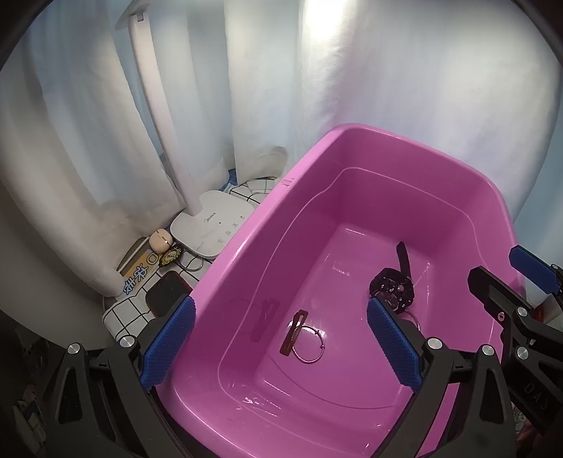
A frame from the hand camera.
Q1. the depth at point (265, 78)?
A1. about 29.2 centimetres

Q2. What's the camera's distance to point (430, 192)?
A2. about 25.3 centimetres

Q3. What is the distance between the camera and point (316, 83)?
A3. about 19.3 centimetres

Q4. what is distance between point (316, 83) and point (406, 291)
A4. about 27.4 centimetres

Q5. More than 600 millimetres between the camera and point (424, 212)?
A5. no

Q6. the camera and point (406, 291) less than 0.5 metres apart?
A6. yes

